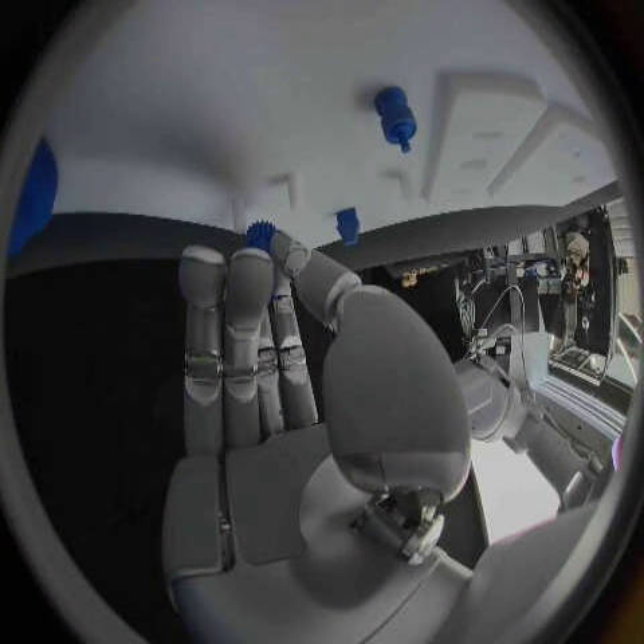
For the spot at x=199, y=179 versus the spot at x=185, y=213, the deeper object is the spot at x=185, y=213.
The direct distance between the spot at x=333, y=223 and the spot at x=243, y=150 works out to five inches.
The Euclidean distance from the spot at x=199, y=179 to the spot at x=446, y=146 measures five inches.
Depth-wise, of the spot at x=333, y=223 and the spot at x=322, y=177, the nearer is the spot at x=322, y=177.
